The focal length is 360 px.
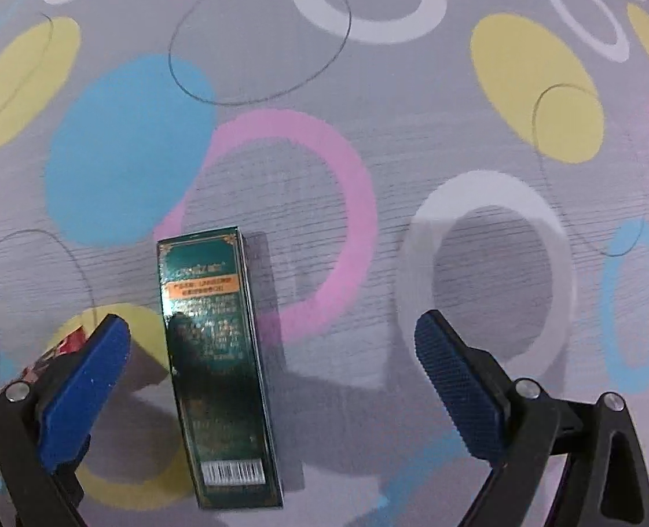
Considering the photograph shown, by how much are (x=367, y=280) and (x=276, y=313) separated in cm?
4.0

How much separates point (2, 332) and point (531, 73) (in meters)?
0.346

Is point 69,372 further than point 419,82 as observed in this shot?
No

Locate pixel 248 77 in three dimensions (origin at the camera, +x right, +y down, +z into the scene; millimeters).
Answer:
(-37, -94, 159)

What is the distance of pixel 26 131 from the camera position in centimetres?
14.6

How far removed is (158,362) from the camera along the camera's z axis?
0.140 meters

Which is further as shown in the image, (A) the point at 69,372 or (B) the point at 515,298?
(B) the point at 515,298

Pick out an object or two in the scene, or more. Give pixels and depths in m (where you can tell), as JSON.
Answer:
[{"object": "dark green carton", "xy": [217, 361], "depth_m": 0.126}, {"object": "wrapper", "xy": [44, 361]}]

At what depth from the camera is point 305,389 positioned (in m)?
0.143

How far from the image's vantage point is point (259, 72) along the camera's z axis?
0.525 ft

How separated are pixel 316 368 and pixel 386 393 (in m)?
0.032

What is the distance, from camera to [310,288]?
0.149 m

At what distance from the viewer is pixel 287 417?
141 millimetres

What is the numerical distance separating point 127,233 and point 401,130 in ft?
0.455

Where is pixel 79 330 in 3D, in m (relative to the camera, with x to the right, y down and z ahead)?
(-0.113, 0.036, 0.137)

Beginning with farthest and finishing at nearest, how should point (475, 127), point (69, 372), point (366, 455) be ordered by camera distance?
point (475, 127) > point (366, 455) > point (69, 372)

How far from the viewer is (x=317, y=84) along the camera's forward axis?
16.1cm

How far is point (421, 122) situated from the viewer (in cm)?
16.2
